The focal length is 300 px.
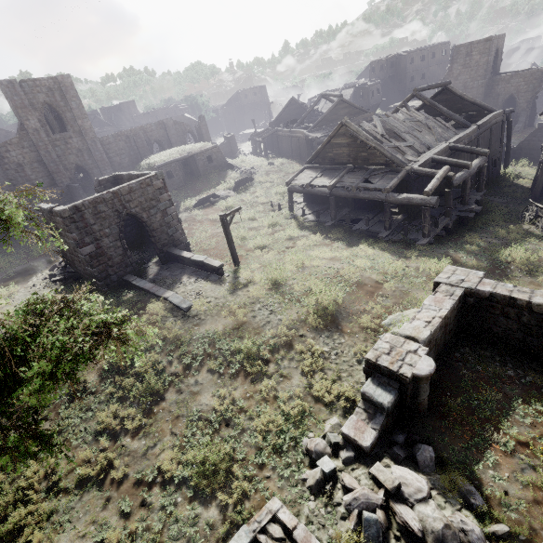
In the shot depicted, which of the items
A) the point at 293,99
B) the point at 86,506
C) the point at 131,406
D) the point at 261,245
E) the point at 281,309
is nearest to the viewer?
the point at 86,506

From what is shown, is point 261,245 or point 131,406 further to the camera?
point 261,245

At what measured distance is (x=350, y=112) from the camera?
1362 inches

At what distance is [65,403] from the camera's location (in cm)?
1029

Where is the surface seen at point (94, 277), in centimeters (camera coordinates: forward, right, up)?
(1633, -989, -33)

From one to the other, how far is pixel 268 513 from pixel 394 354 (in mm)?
5100

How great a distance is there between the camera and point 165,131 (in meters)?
38.1

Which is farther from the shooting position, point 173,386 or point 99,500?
point 173,386

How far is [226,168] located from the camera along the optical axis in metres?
35.9

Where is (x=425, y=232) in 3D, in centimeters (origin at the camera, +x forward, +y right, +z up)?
(1739, 885, 223)

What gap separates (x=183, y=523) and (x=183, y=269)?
1288 centimetres

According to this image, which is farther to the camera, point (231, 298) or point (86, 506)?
point (231, 298)

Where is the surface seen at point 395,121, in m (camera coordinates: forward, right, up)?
(21.99, 9.06, 11.00)

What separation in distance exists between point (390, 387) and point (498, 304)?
5269 mm

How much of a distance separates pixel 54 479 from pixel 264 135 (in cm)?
4162

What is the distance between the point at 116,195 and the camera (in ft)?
51.9

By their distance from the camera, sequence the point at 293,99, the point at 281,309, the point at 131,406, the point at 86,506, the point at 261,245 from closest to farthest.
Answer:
the point at 86,506 → the point at 131,406 → the point at 281,309 → the point at 261,245 → the point at 293,99

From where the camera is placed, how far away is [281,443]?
852cm

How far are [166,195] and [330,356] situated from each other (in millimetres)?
13455

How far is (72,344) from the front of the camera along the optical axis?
4372mm

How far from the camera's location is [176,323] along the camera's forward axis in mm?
12856

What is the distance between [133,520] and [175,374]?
445cm

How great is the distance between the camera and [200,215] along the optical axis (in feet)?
88.0
